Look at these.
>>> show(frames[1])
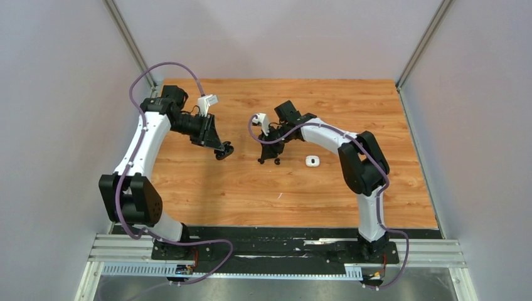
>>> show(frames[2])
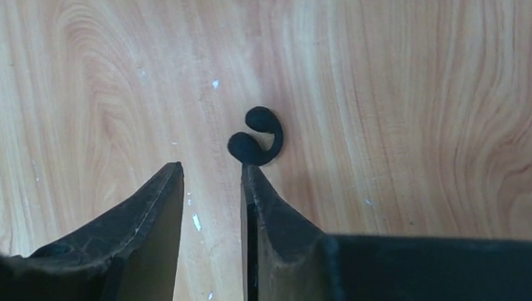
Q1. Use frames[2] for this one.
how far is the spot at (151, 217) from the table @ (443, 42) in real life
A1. 14.3 centimeters

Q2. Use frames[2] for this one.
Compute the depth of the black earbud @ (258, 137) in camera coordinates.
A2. 19.4 centimeters

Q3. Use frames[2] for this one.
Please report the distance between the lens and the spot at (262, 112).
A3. 18.9 centimeters

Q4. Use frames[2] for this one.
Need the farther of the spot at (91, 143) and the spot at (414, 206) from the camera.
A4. the spot at (91, 143)

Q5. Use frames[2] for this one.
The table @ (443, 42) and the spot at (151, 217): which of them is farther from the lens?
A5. the table @ (443, 42)

